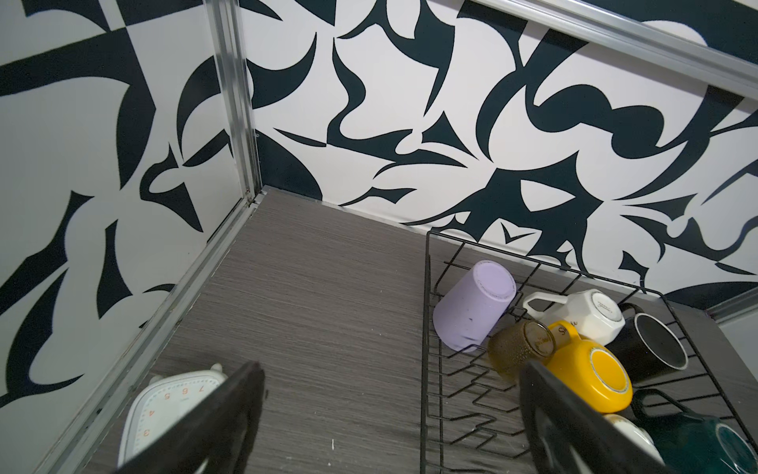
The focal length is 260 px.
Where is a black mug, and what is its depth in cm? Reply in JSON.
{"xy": [646, 346], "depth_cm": 39.2}
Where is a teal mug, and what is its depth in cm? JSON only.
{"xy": [698, 445], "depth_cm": 31.5}
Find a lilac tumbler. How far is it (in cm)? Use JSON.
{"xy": [472, 307], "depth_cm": 35.7}
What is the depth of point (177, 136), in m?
0.38
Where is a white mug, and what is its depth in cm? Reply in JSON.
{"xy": [588, 308], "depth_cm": 39.4}
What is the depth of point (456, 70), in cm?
41.2
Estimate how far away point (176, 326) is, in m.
0.37
